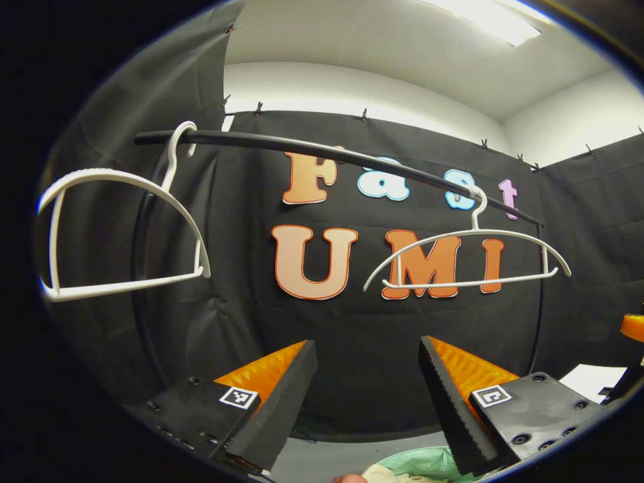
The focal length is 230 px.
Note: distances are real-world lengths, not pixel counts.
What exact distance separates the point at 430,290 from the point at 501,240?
45.8 cm

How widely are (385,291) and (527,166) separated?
1275mm

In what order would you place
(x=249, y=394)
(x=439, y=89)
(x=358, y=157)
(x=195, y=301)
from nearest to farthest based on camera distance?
1. (x=249, y=394)
2. (x=358, y=157)
3. (x=195, y=301)
4. (x=439, y=89)

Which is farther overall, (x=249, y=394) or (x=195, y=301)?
(x=195, y=301)

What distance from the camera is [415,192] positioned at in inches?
33.63

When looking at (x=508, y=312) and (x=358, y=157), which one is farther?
(x=508, y=312)

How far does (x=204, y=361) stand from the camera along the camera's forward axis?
62.6 centimetres

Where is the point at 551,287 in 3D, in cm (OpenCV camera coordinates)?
(110.7, 27.2, 62.0)

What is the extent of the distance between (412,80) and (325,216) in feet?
6.622

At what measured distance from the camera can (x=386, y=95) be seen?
141.3 cm

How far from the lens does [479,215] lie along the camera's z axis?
2.621 feet

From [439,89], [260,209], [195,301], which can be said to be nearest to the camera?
[195,301]

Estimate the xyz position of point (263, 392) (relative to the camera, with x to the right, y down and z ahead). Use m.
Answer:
(-0.034, 0.082, 0.082)

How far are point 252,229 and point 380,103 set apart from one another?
146.6cm

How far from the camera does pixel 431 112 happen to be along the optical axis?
1480 millimetres

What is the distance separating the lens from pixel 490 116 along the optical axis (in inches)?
66.18

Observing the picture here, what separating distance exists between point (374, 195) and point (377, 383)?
0.926 m

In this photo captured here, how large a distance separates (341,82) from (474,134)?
1.403m

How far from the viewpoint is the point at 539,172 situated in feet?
2.832

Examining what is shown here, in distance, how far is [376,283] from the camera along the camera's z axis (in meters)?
0.805

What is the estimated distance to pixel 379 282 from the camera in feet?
2.637

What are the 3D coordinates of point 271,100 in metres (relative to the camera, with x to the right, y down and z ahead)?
(-0.393, -1.046, 1.167)

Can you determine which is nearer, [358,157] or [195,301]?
[358,157]
